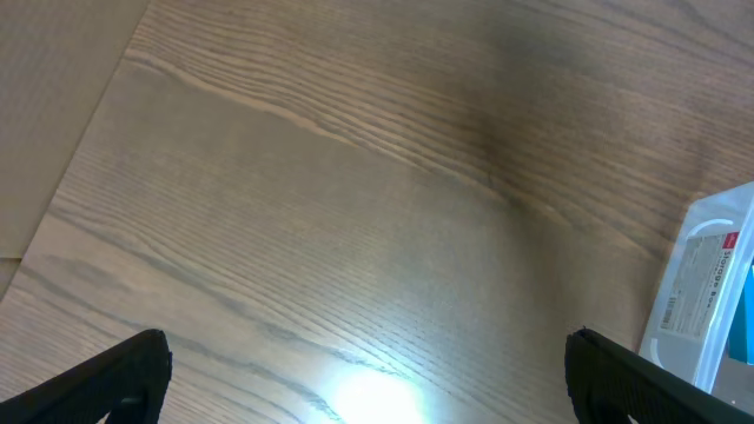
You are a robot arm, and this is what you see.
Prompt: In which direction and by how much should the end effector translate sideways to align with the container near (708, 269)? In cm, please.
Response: right 24.9

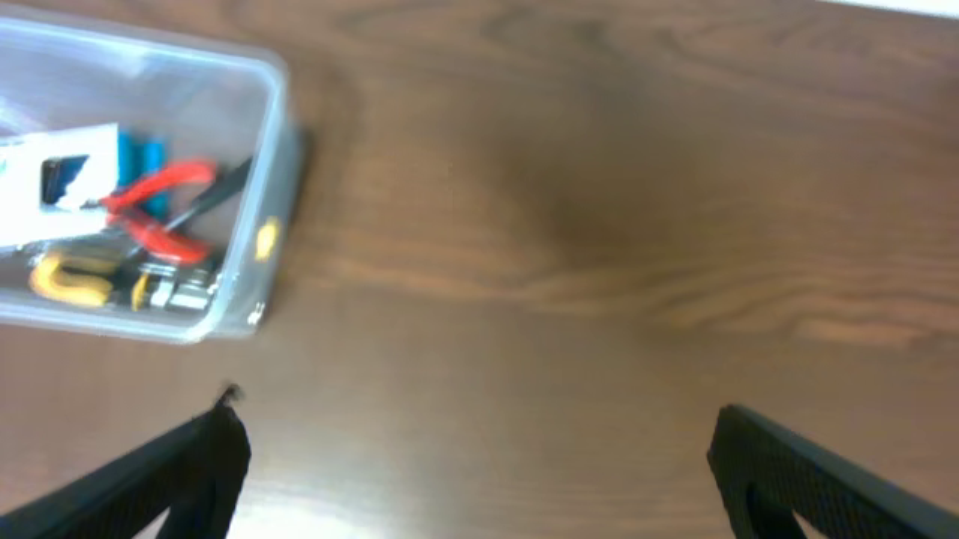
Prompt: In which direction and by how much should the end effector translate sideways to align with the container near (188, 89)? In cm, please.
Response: left 21.1

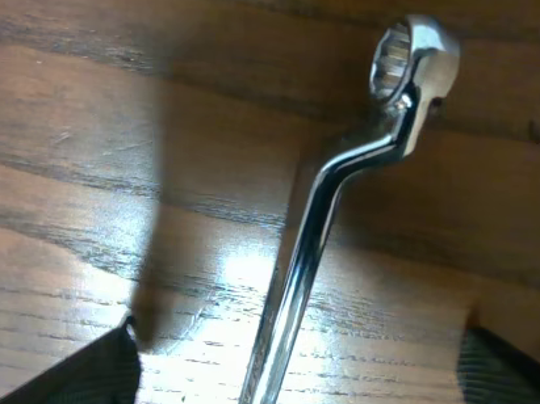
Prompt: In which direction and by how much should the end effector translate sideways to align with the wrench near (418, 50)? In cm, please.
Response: right 1.9

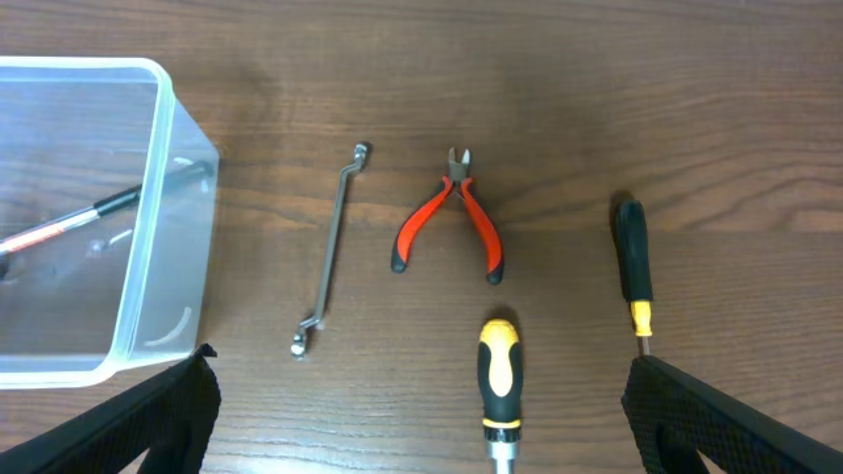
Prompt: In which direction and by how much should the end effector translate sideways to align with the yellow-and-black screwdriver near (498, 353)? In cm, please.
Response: right 5.1

